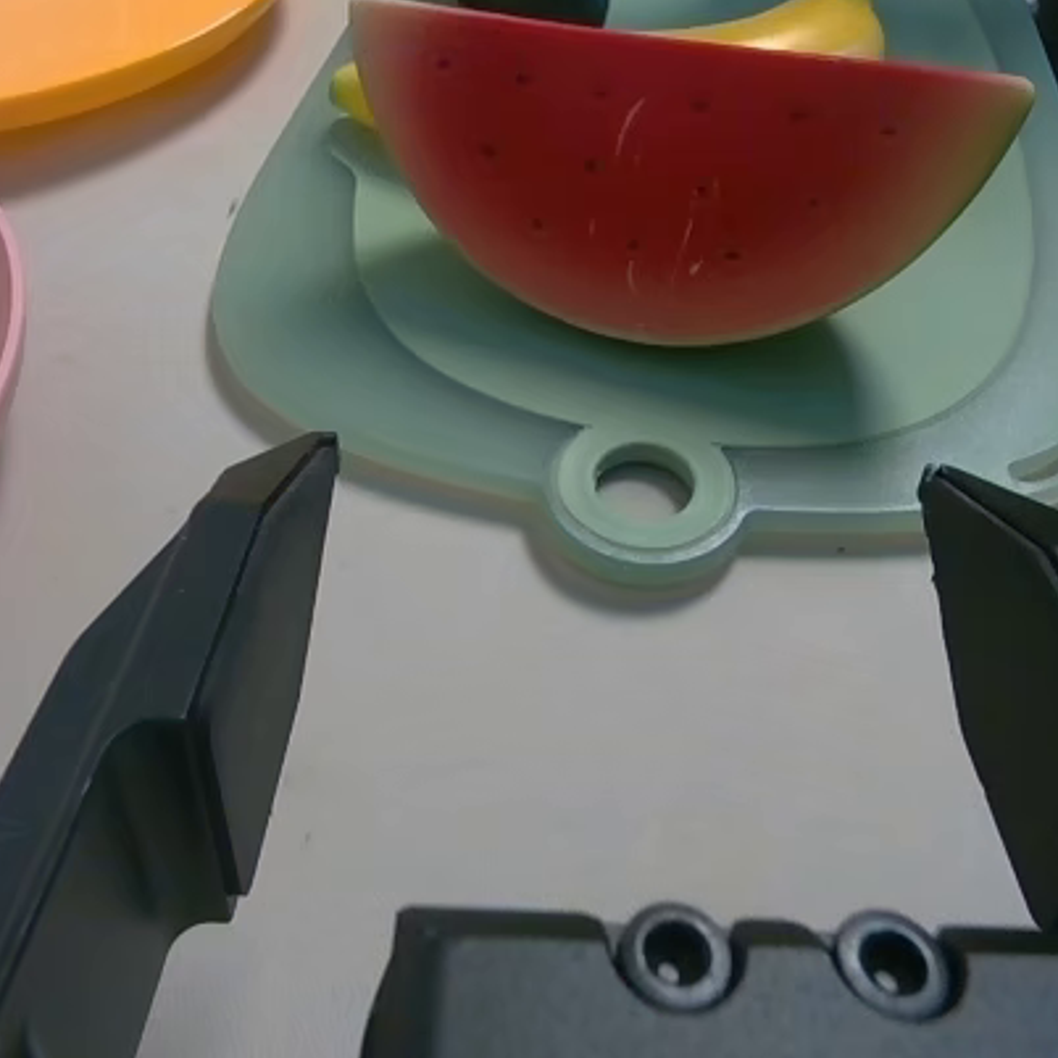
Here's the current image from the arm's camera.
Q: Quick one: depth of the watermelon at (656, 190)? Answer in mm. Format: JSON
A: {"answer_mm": 208}
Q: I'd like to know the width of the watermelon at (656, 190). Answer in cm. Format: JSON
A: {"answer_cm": 6.1}
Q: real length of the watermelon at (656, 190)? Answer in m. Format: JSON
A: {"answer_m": 0.116}
